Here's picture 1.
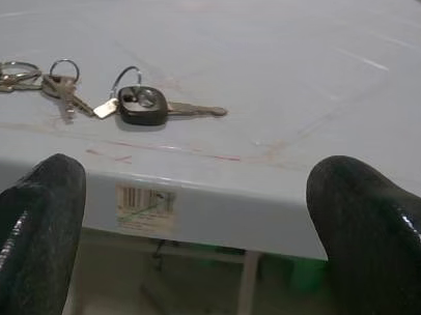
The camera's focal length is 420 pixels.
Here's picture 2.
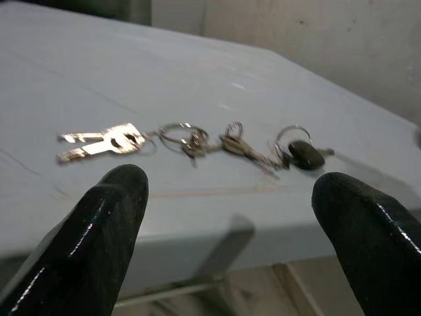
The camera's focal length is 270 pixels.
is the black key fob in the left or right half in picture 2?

right

